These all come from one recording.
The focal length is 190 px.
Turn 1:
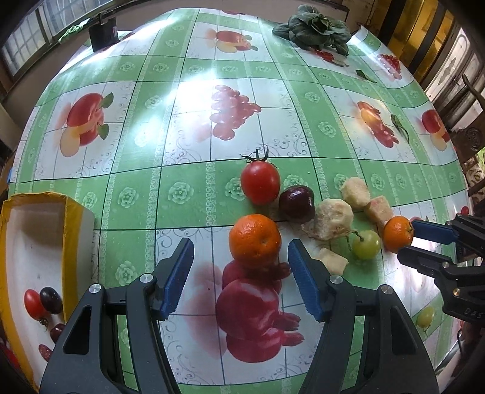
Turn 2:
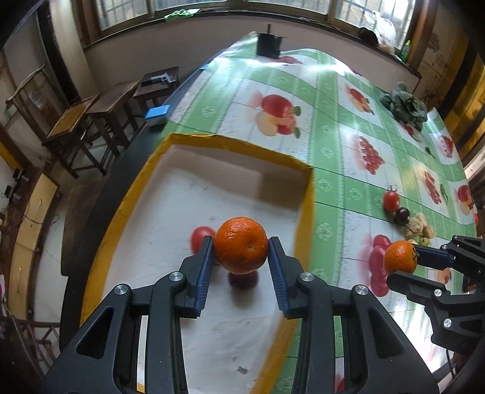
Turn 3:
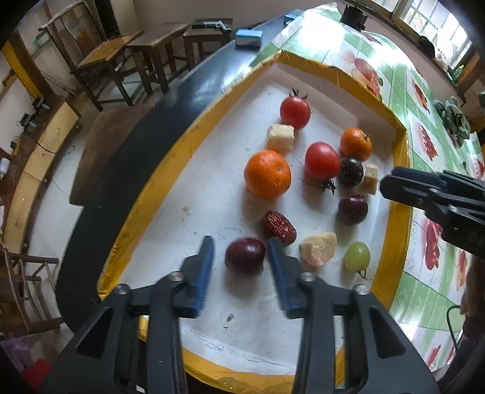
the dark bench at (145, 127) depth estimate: 16.8 cm.
